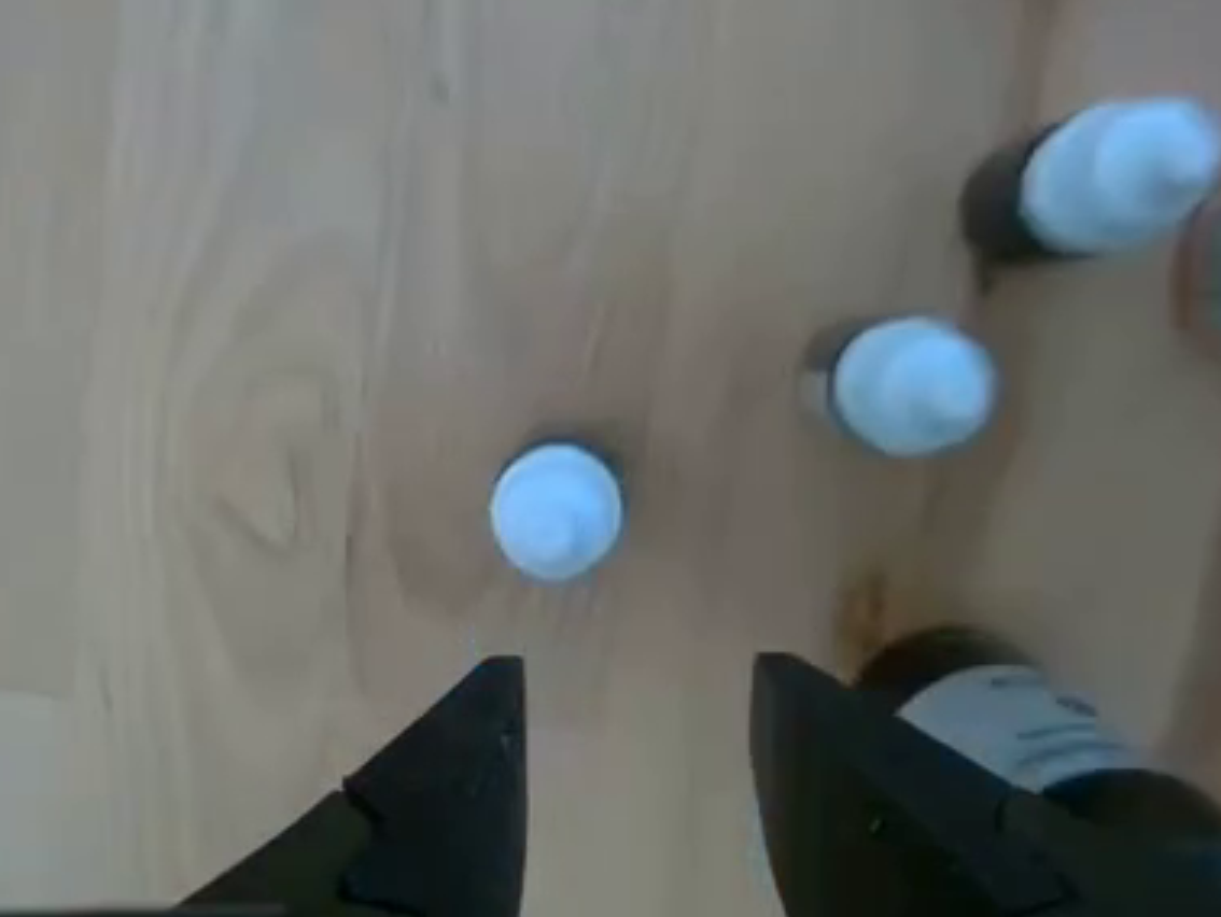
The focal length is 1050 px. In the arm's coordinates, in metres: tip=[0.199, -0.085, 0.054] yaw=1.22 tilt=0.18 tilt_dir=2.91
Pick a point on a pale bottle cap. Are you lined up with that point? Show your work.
Pale bottle cap: pixel (560, 511)
Spot straight below the gripper: (606, 553)
Gap right in the picture ≈ -0.008 m
Gap up in the picture ≈ 0.013 m
Picture right, in the arm's axes = (cos(yaw), sin(yaw)) = (cos(1.22), sin(1.22)) = (0.344, 0.939)
Picture up, in the arm's axes = (-sin(yaw), cos(yaw)) = (-0.939, 0.344)
Move = gap right × picture right + gap up × picture up = -0.008 × (0.344, 0.939) + 0.013 × (-0.939, 0.344) = (-0.015, -0.003) m
Target = tip + move = (0.199, -0.085) + (-0.015, -0.003) = (0.184, -0.088) m
Distance to move = √((-0.015)² + (-0.003)²) = 0.015 m
Lined up (within 0.02 m)? 0.015 < 0.02, so yes
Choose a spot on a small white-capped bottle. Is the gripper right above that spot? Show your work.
Small white-capped bottle: pixel (1083, 192)
Spot straight below the gripper: (606, 553)
Gap right in the picture ≈ 0.057 m
Gap up in the picture ≈ 0.054 m
Picture right, in the arm's axes = (cos(yaw), sin(yaw)) = (cos(1.22), sin(1.22)) = (0.344, 0.939)
Picture up, in the arm's axes = (-sin(yaw), cos(yaw)) = (-0.939, 0.344)
Move = gap right × picture right + gap up × picture up = 0.057 × (0.344, 0.939) + 0.054 × (-0.939, 0.344) = (-0.031, 0.072) m
Target = tip + move = (0.199, -0.085) + (-0.031, 0.072) = (0.168, -0.013) m
Distance to move = √((-0.031)² + 0.072²) = 0.078 m
Lined up (within 0.02 m)? 0.078 ≥ 0.02, so no
